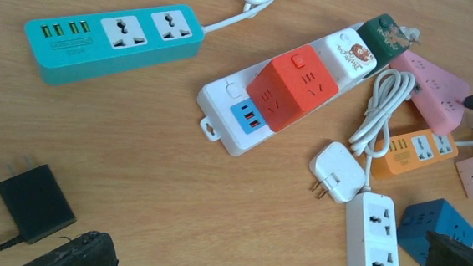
### If you faced the camera, which of your ears, left or right, would be farther from the dark green cube plug?
right

### Trimming the picture from its left side, which would disappear sooner: the dark green cube plug or the teal USB socket?
the teal USB socket

